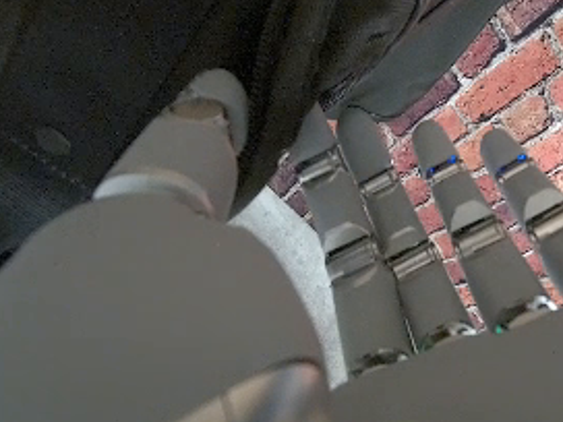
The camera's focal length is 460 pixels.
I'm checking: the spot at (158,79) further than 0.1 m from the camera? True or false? True.
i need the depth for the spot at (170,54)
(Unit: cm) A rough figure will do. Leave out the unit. 17
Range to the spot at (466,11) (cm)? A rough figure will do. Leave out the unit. 39
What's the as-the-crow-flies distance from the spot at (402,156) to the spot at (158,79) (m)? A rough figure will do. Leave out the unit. 0.80
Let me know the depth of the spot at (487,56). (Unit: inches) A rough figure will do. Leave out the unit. 27
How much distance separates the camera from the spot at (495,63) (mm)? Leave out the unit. 693
